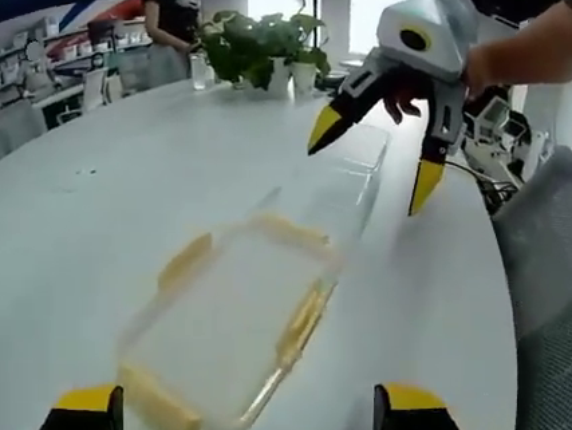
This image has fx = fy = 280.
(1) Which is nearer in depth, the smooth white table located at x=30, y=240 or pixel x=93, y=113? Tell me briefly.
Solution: The smooth white table located at x=30, y=240 is closer.
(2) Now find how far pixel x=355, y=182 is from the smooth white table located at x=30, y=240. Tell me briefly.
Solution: Around 0.429 m.
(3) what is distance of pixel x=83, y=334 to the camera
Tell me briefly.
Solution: About 0.161 m from the camera.
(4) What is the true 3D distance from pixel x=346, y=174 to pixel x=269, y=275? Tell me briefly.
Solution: They're about 0.216 m apart.
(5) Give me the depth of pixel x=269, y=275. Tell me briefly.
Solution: That's 0.227 m.
